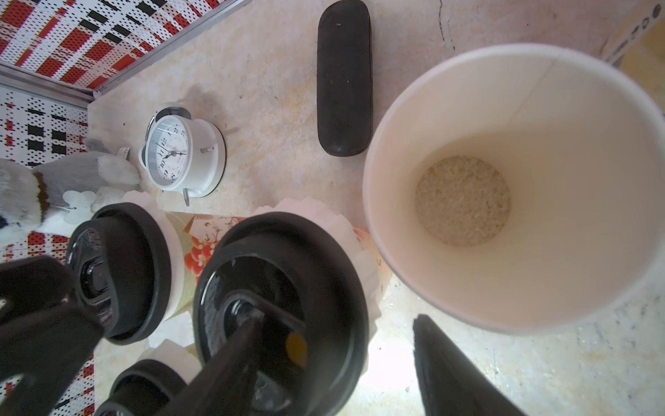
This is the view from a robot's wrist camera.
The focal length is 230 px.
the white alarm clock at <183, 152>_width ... 0.132 m
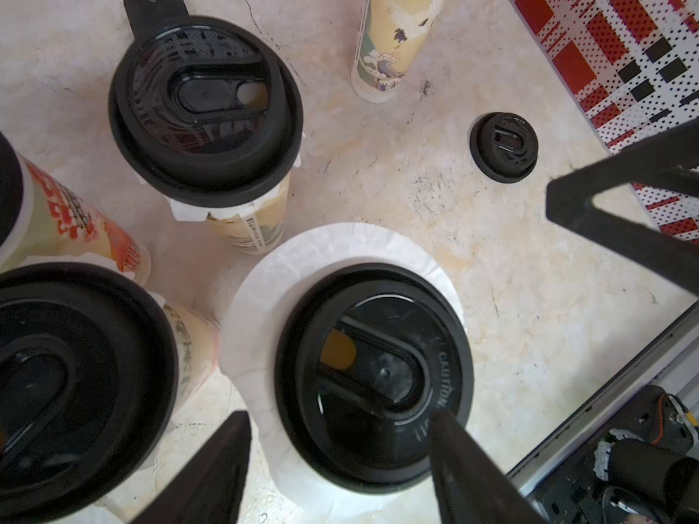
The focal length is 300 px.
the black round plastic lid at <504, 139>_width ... 0.085 m
